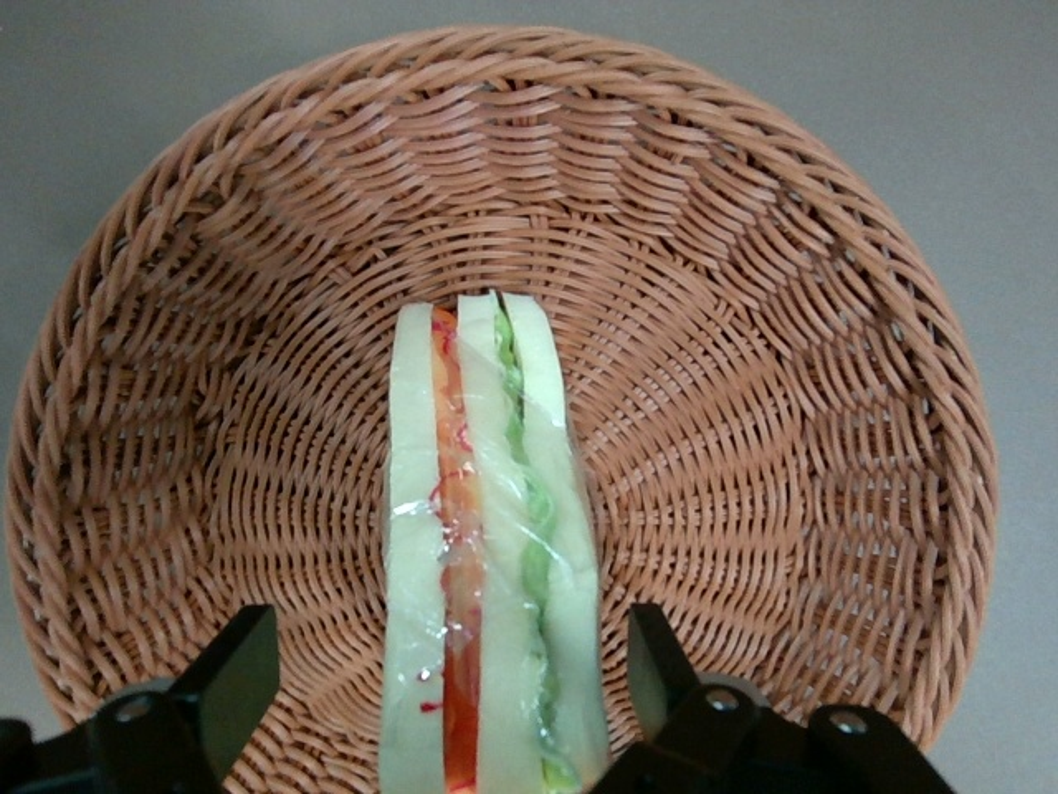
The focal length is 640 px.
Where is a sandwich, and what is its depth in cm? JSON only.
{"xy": [493, 710], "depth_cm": 12.5}
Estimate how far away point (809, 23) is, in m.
0.218
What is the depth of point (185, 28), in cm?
22.4
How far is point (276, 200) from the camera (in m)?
0.192
